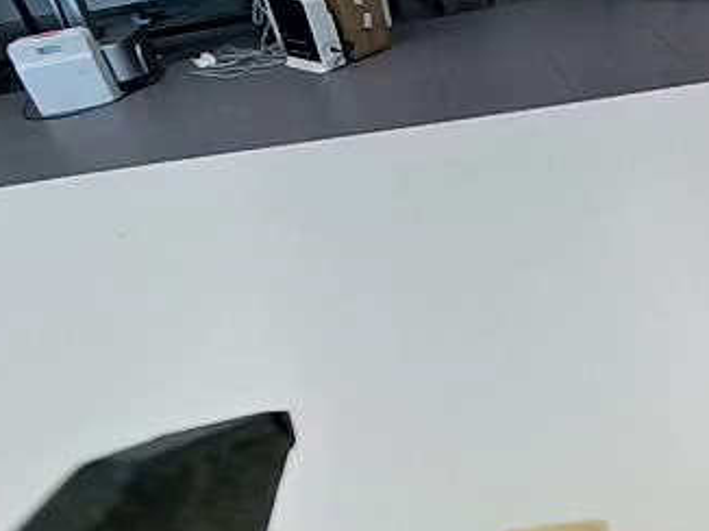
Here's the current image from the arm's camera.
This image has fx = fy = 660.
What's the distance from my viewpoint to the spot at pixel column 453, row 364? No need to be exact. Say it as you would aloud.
two hundred fifty-three millimetres
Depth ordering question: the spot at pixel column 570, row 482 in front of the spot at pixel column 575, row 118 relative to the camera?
yes
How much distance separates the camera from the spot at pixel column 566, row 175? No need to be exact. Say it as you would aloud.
three hundred fifty-nine millimetres
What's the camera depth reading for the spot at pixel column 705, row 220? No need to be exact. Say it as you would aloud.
two hundred ninety-three millimetres
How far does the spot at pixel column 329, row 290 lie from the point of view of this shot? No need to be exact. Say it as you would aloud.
three hundred twenty-four millimetres
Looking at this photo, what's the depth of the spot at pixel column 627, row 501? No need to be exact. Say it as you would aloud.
one hundred seventy-five millimetres
